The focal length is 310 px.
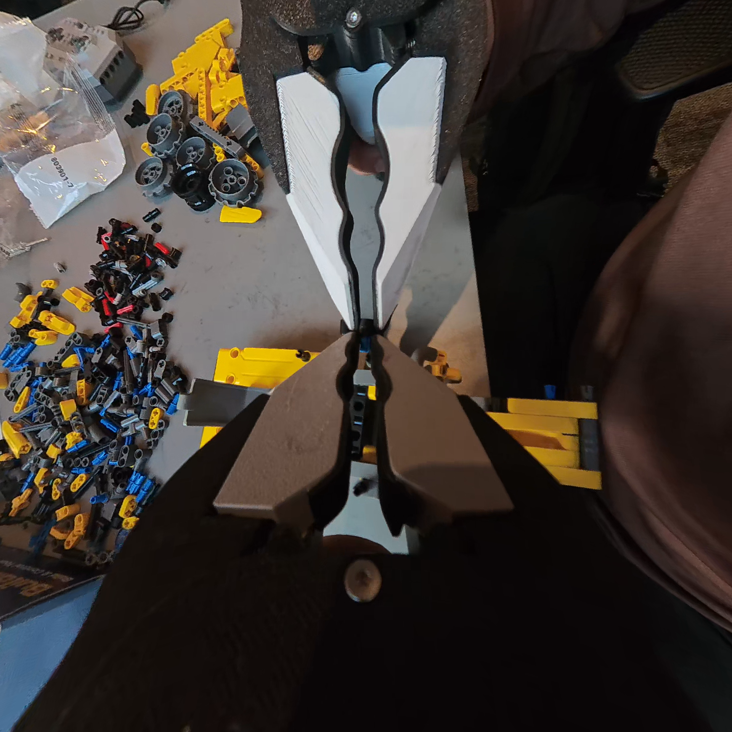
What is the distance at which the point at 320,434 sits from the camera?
0.08 meters

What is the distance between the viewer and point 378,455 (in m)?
0.08

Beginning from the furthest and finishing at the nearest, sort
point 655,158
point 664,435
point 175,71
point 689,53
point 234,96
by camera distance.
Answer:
point 655,158, point 175,71, point 234,96, point 689,53, point 664,435

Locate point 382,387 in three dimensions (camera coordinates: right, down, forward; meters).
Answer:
(0.006, 0.007, 0.103)

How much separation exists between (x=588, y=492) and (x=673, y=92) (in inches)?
11.14

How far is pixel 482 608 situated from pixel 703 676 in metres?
0.31

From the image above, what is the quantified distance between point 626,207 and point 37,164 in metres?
0.53

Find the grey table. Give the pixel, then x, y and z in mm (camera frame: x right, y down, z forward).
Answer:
[253,277], at (-87, -69, 239)

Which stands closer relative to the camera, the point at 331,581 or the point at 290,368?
the point at 331,581

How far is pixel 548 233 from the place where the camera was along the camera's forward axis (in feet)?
0.90

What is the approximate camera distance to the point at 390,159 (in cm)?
12.1

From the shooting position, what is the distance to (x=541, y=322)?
0.893 ft

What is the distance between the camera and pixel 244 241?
0.815 feet

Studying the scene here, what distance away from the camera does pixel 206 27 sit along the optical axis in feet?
1.04

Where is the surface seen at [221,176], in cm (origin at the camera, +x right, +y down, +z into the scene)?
(-11.7, -15.4, 24.9)

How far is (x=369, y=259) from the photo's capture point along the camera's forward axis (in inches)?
8.60

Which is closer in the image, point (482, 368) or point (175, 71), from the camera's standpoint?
point (482, 368)

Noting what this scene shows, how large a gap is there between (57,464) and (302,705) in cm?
30.2
